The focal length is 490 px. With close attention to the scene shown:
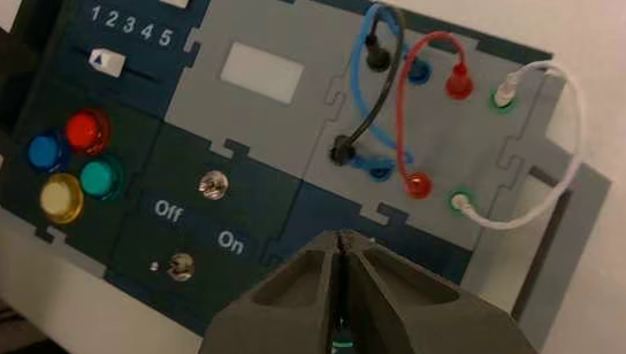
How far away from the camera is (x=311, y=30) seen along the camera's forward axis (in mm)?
280

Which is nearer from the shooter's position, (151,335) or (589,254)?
(589,254)

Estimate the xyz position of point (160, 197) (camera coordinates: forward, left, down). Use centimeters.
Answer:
(29.9, 9.3, 1.2)

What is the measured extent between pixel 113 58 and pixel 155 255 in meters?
0.126

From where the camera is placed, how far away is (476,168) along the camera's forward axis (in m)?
0.249

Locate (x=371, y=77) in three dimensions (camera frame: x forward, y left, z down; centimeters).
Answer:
(26.8, -3.2, -5.5)

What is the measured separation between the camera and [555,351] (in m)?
0.261

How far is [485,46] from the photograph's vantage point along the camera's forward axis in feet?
0.828

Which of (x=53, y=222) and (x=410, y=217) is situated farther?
(x=53, y=222)

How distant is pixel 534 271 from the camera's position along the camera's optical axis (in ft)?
0.850

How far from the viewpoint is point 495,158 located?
24.7cm

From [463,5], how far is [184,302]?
24.1 cm

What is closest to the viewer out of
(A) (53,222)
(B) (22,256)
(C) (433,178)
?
(C) (433,178)

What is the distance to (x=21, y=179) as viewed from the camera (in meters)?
0.330

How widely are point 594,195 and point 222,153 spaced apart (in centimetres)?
20.6

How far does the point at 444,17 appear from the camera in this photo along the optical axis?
0.288 m

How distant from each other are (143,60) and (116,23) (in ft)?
0.112

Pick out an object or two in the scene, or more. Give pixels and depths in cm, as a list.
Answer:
- grey panel (254, 17): 29.1 cm
